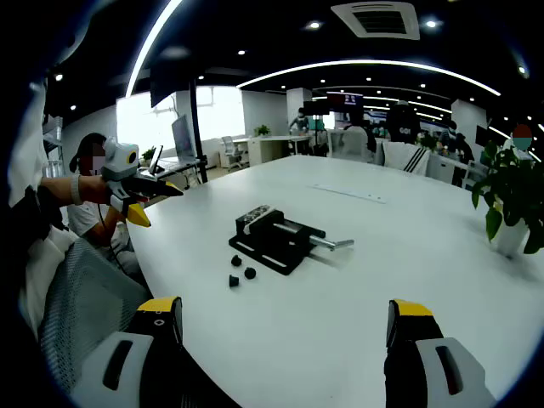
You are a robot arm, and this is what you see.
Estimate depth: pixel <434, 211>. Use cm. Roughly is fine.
It's roughly 43 cm from the lens.
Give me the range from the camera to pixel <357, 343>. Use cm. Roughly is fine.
I'd estimate 16 cm.
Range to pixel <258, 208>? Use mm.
Looks like 392 mm.
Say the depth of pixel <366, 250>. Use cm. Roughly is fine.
Looks like 31 cm.
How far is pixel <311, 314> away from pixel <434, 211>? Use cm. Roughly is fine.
Estimated: 53 cm.
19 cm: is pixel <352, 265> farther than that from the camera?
yes
